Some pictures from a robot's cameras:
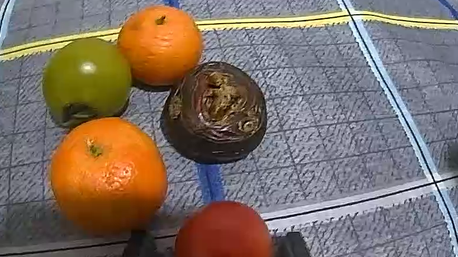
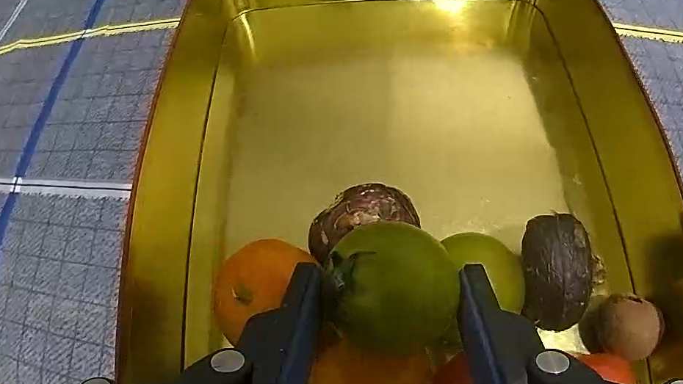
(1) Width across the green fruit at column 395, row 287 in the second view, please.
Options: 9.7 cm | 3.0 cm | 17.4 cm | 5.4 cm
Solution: 3.0 cm
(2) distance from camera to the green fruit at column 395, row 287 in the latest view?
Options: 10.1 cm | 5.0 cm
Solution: 10.1 cm
